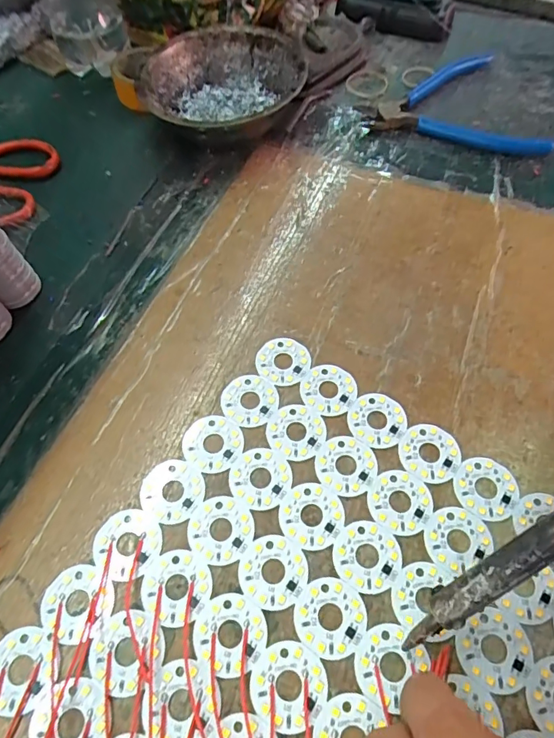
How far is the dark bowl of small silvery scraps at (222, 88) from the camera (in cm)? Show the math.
Endpoints: (135, 83), (305, 83)
True span ≈ 13.3 cm
Apparent span = 305 − 135 = 170 px
Focal length ≈ 470 px
Depth = focal length × true span ÷ apparent span = 470 × 13.3 ÷ 170 = 36.8 cm
